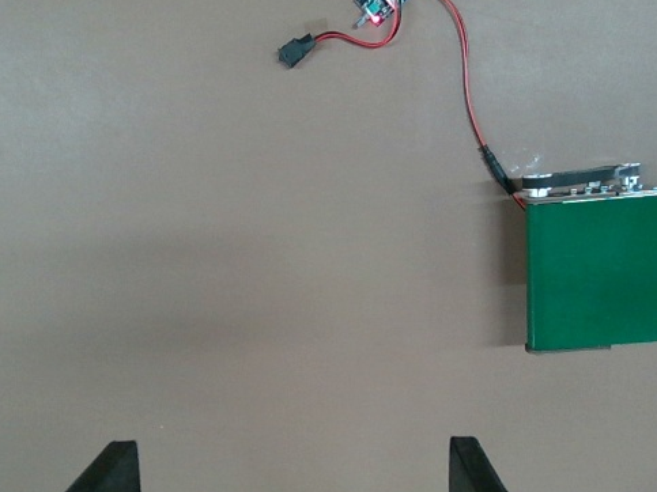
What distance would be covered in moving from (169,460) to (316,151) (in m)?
0.415

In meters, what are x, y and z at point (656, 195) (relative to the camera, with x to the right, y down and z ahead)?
(0.308, -0.048, 0.490)

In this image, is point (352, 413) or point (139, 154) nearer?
point (139, 154)

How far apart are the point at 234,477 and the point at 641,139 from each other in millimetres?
604

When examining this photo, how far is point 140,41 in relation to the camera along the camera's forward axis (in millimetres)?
542

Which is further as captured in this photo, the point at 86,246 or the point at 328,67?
the point at 86,246

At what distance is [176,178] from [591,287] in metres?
0.440

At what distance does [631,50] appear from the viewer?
530mm

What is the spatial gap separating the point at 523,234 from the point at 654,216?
0.412 feet

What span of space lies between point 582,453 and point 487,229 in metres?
0.303

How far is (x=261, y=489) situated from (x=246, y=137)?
0.427m

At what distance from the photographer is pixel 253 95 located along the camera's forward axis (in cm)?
55.0

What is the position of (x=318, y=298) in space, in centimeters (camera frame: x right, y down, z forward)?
(-1.1, 5.9, 59.4)

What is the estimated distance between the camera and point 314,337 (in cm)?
60.4

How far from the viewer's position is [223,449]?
0.638m

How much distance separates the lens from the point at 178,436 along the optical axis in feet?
2.085

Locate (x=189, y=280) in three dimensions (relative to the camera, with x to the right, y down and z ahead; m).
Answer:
(-0.156, 0.039, 0.594)

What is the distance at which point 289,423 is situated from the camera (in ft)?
2.059

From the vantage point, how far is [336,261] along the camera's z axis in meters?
0.585

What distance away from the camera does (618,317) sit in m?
0.513
